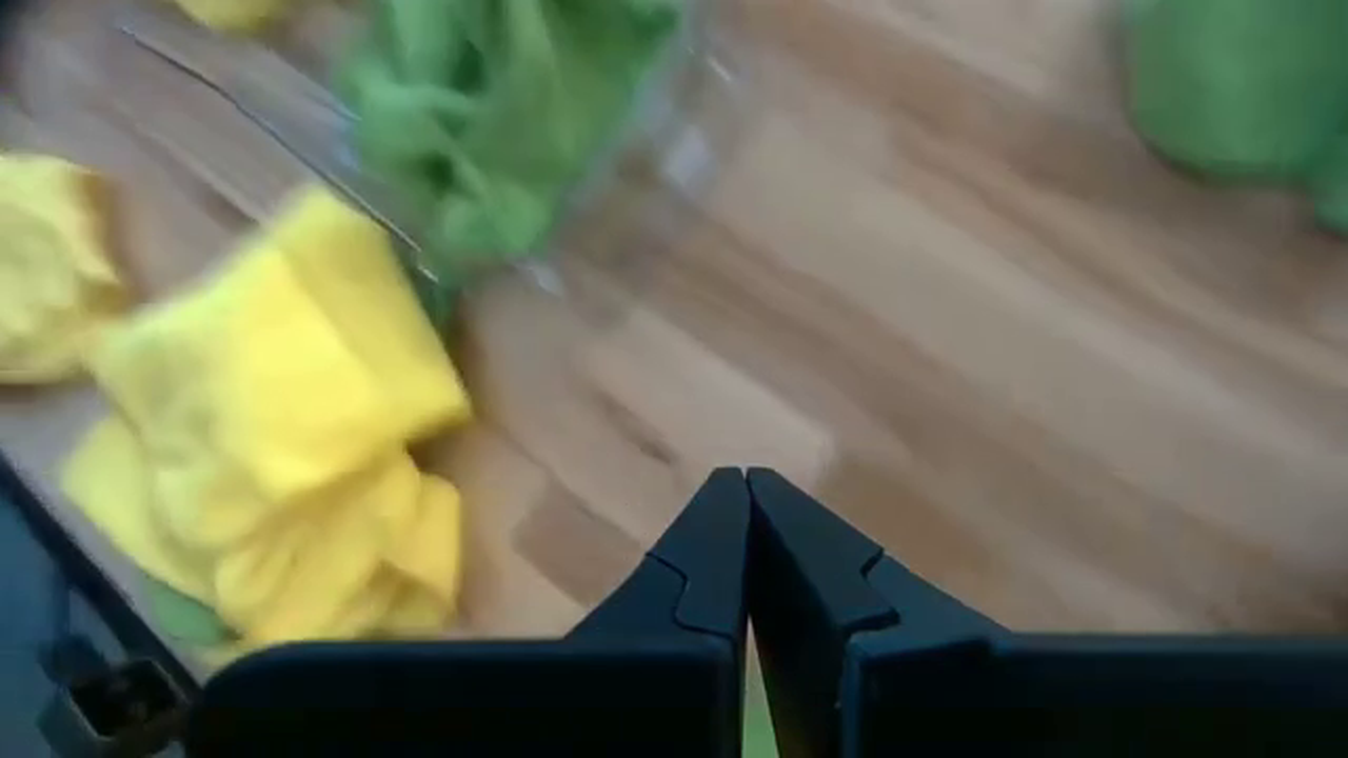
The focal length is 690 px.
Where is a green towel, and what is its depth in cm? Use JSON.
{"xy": [1237, 62], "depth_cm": 23.5}
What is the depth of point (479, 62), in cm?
29.8
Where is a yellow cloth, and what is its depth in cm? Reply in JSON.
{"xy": [279, 380], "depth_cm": 30.5}
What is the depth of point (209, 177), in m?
0.420
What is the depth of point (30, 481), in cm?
44.0
